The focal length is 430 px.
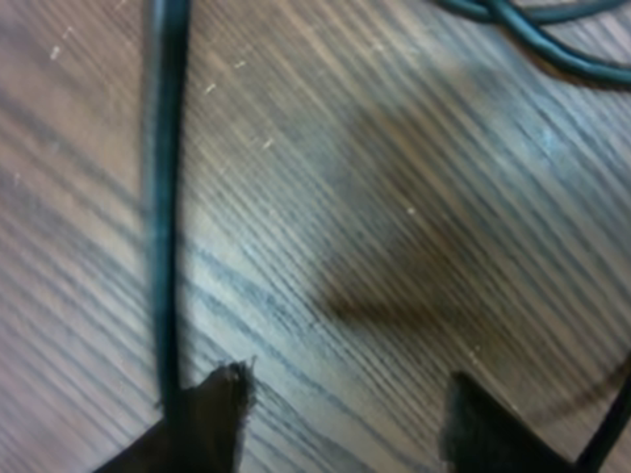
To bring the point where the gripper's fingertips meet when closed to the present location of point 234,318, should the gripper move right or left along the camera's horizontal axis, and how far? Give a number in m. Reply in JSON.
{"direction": "left", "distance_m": 0.032}

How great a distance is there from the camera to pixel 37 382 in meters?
0.155

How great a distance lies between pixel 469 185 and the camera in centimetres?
10.7

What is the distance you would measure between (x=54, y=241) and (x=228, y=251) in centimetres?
5.9

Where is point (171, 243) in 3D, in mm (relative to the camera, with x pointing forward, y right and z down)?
(132, -43, 2)

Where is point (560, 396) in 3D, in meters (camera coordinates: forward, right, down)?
(0.112, 0.067, 0.044)

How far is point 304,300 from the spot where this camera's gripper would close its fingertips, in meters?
0.036

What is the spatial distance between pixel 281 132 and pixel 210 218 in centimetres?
3.3

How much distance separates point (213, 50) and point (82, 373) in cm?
11.4

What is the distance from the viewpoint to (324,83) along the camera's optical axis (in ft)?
0.366

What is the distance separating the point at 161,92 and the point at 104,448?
0.400ft

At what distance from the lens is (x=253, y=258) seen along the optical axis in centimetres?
12.6

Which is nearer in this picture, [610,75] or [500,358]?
[610,75]

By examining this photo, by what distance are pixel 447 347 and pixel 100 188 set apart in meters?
0.113

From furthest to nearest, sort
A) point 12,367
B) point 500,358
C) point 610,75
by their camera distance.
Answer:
1. point 12,367
2. point 500,358
3. point 610,75

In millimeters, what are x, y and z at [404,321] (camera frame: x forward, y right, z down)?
(119, 25, 24)

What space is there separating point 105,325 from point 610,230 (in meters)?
0.151

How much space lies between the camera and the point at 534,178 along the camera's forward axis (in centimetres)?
10.3

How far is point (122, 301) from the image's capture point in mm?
140

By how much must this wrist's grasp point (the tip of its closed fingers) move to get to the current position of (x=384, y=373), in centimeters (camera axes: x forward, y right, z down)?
(2.8, 1.3, 0.6)

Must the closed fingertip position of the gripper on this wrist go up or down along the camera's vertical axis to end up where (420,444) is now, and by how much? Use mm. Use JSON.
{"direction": "down", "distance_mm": 28}

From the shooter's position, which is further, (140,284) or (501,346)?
(140,284)

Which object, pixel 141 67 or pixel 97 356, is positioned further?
pixel 97 356

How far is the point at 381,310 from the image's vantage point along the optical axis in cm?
12.0

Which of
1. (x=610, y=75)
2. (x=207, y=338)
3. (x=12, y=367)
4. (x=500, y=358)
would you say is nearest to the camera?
(x=610, y=75)

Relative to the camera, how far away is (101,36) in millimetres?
124

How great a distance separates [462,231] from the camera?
0.110m
